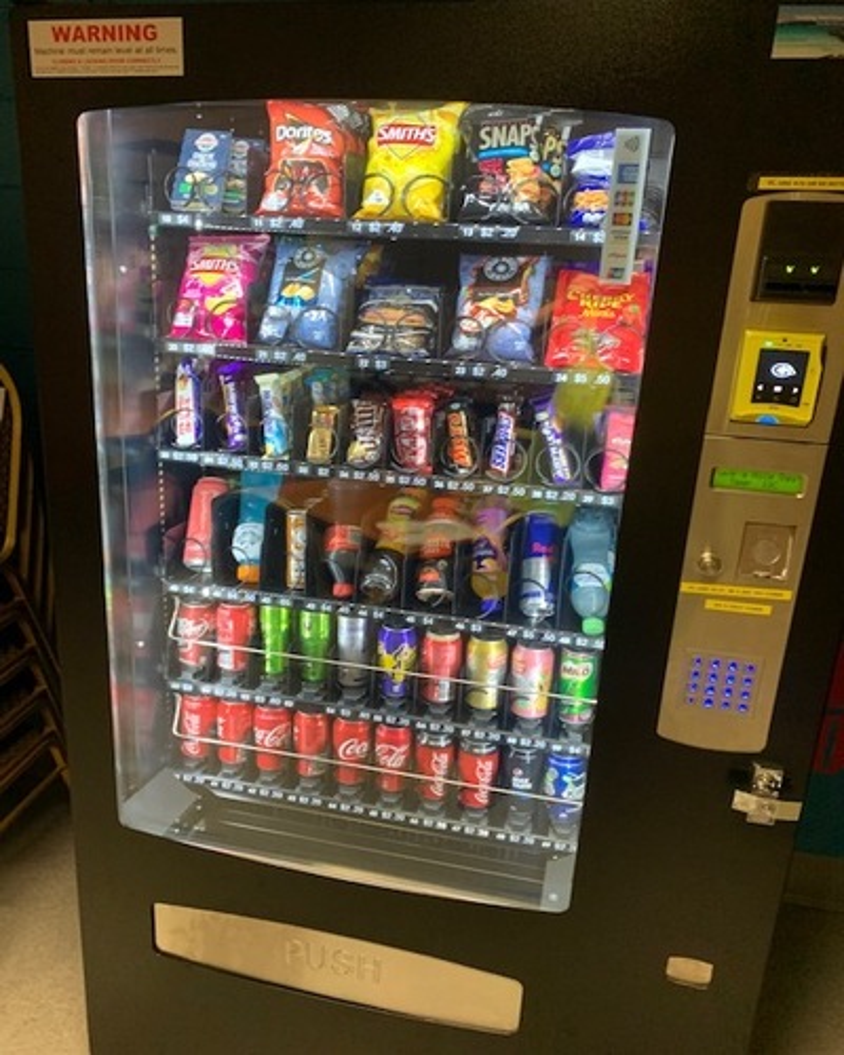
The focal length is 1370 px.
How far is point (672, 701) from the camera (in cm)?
188.1
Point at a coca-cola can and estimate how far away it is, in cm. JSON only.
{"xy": [439, 669], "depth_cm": 214.8}
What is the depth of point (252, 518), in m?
2.190
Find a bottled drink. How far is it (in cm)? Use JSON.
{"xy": [591, 566], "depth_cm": 205.9}
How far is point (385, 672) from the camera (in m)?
2.171
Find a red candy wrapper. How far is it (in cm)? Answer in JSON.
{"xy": [598, 323], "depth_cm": 195.7}
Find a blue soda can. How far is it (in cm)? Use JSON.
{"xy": [539, 566], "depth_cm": 208.4}
